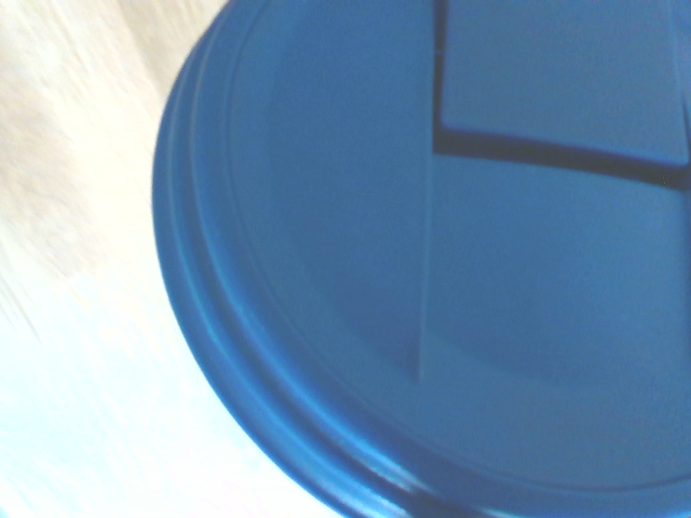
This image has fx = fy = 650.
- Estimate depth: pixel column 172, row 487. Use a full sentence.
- The z-distance from the camera to pixel column 172, row 487 is 47.7cm.
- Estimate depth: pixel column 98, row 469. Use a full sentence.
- The z-distance from the camera to pixel column 98, row 469 is 45.4cm.
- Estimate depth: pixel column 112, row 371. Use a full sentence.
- The z-distance from the camera to pixel column 112, row 371 is 42.9cm.
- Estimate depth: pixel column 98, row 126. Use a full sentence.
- The z-distance from the camera to pixel column 98, row 126 is 36.7cm.
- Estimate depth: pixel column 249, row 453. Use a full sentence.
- The z-distance from the camera to pixel column 249, row 453 is 49.2cm.
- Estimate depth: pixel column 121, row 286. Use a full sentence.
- The z-distance from the camera to pixel column 121, row 286 is 40.7cm.
